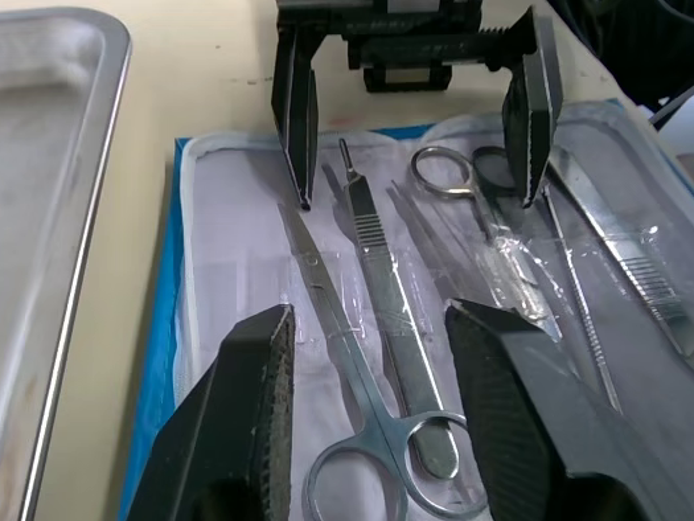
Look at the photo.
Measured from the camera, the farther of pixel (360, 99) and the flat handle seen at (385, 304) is pixel (360, 99).
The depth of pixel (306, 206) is 18 cm.
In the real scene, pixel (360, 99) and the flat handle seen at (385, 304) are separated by 11 cm, point to point.
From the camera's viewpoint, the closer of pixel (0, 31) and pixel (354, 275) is pixel (354, 275).
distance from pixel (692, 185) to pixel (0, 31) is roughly 30 cm
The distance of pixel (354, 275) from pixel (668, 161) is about 13 cm.
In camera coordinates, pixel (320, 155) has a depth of 20 cm.
